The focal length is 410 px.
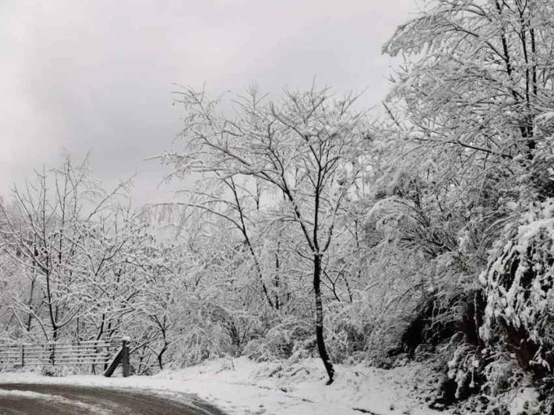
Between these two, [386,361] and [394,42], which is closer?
[394,42]

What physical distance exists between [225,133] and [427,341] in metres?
6.46

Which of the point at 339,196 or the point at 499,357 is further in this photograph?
the point at 339,196

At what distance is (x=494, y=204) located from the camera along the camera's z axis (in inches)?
244

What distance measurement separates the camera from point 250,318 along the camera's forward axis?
13.2 meters

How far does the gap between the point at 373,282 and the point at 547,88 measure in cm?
467

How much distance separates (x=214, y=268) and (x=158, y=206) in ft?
11.4

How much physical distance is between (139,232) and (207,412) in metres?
15.0

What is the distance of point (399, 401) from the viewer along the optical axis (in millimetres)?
6788

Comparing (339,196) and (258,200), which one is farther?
(258,200)

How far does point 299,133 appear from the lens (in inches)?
374

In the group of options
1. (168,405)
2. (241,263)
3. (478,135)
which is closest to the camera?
(478,135)

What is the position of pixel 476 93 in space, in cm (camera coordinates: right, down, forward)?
(305, -175, 638)

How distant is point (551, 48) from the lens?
627cm

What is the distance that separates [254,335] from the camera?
13.9 meters

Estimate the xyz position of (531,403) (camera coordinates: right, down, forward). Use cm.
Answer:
(300, 231, 472)

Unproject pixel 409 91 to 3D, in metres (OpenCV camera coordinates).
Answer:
(2.03, -1.77, 6.38)

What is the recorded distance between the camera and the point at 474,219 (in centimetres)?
601

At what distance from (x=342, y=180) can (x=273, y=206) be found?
2.22m

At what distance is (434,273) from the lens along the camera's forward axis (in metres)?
7.51

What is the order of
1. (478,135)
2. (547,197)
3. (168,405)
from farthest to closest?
(168,405), (478,135), (547,197)

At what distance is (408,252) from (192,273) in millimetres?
9097

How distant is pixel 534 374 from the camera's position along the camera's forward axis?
503 cm
